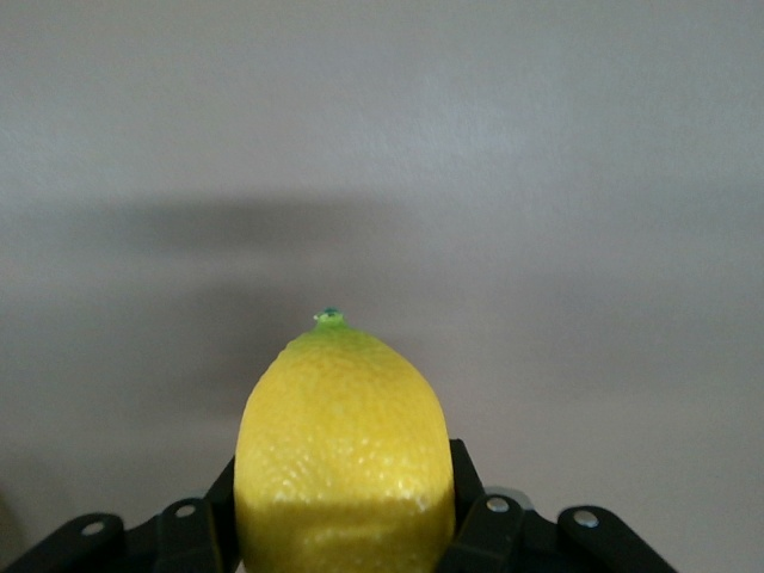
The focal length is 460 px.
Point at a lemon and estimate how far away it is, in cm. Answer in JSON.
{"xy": [343, 474], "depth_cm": 10.9}
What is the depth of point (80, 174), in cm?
26.3
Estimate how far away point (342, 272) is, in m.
0.282
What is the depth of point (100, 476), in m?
0.308
